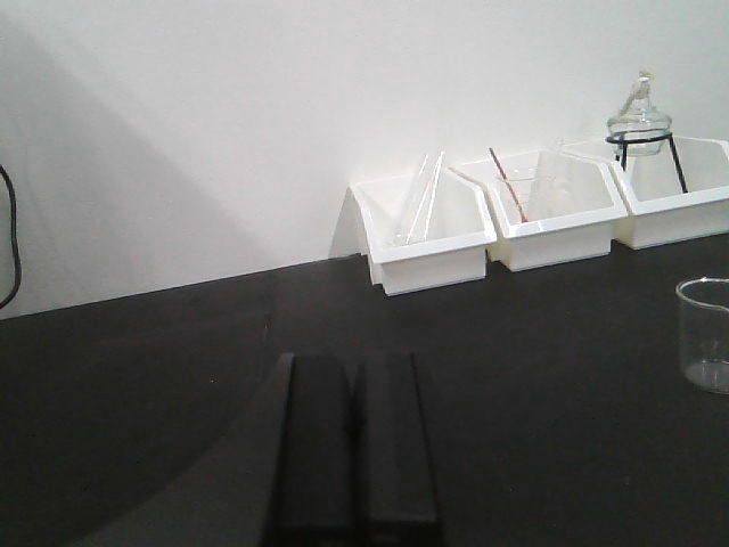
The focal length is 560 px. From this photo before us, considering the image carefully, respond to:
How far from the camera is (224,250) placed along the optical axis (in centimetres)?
89.2

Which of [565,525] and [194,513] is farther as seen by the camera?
[565,525]

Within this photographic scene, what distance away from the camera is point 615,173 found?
0.708 metres

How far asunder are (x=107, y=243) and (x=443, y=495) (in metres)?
0.883

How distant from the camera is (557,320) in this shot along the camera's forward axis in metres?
0.574

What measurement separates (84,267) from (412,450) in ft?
2.940

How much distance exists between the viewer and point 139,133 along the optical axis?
83.0 centimetres

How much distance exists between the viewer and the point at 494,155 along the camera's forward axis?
34.99 inches

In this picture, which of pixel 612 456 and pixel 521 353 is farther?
pixel 521 353

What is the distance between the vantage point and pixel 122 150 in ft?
2.736

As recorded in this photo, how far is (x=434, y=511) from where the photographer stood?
75mm

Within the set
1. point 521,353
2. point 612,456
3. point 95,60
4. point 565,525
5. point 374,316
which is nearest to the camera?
point 565,525

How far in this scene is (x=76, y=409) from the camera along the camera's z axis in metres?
0.564

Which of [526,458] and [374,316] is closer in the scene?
[526,458]

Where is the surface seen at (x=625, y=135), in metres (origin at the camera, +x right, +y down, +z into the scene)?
(0.360, -0.148, 0.747)

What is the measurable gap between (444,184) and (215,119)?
13.89 inches

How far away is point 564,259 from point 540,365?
0.845ft

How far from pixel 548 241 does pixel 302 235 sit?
378mm

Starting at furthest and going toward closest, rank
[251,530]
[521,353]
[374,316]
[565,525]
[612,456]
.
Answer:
[374,316]
[521,353]
[612,456]
[565,525]
[251,530]

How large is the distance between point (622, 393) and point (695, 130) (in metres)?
0.655

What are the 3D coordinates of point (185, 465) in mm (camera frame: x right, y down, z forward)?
(-132, 172, 446)

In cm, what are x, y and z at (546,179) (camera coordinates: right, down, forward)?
(29.1, -10.2, 85.0)

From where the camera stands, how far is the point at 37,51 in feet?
2.576
